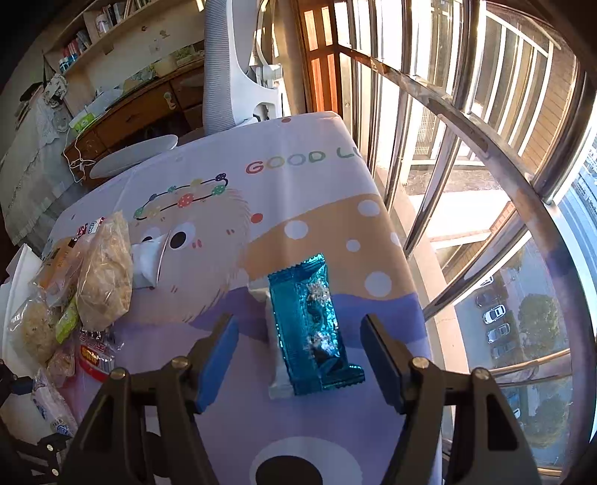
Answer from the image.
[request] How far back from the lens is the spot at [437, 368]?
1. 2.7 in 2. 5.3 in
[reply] 1.
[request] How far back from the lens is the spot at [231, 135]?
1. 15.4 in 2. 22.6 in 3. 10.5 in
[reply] 3.
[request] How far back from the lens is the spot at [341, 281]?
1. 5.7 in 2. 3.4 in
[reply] 1.
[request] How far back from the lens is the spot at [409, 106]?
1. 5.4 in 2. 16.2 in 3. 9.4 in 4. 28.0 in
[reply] 3.
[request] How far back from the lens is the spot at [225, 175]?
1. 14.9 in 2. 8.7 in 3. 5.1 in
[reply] 2.
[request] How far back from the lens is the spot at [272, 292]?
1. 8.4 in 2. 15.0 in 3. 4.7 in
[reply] 3.
